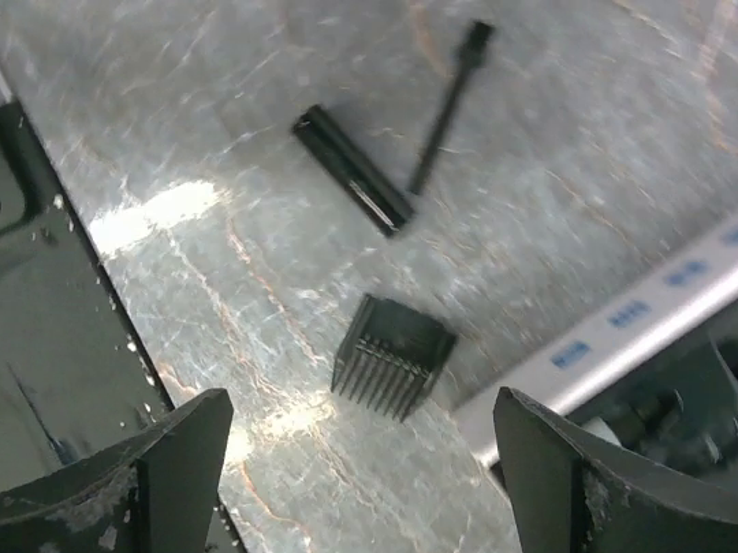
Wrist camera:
Query: Edge to edge, how wide is the black comb guard seen at (394, 351)? Reply in plain English.
Result: It's about 1.9 inches across.
Query: Depth reading at the black comb guard seen at (394, 351)? Reply in plain English.
Result: The black comb guard seen at (394, 351) sits about 9.9 inches away.
